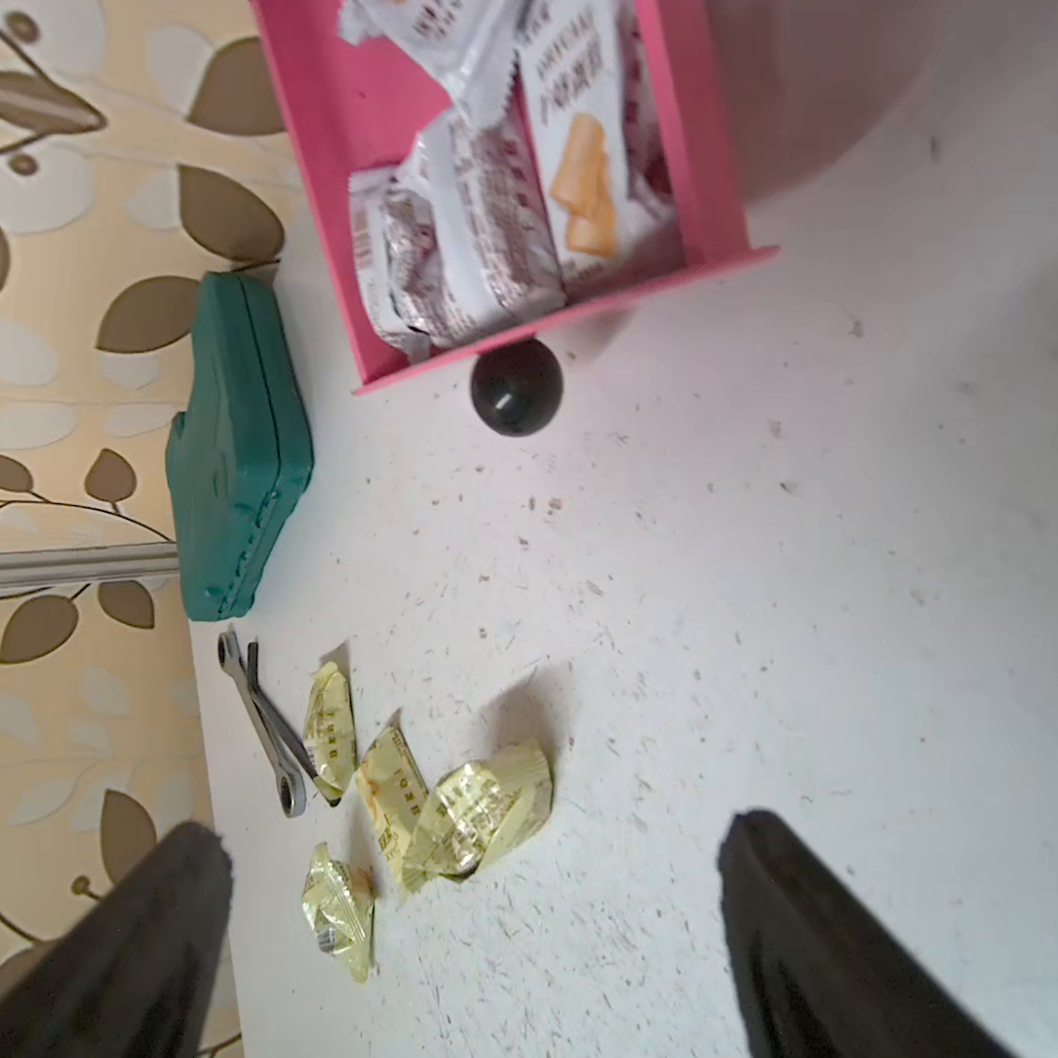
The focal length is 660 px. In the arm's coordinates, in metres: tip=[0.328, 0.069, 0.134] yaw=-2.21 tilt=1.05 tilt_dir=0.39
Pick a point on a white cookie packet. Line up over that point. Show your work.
White cookie packet: pixel (578, 40)
Spot straight below the gripper: (877, 708)
Gap right in the image: about -0.033 m
Gap up in the image: about 0.149 m
Image right, in the arm's axes = (cos(yaw), sin(yaw)) = (cos(-2.21), sin(-2.21)) = (-0.597, -0.803)
Image up, in the arm's axes = (-sin(yaw), cos(yaw)) = (0.803, -0.597)
Move = gap right * image right + gap up * image up = -0.033 * (-0.597, -0.803) + 0.149 * (0.803, -0.597) = (0.139, -0.062) m
Goal = tip + move = (0.328, 0.069) + (0.139, -0.062) = (0.467, 0.007) m
Distance to move = sqrt(0.139^2 + (-0.062)^2) = 0.152 m
Lined up already (within 0.02 m)? 0.152 >= 0.02, so no
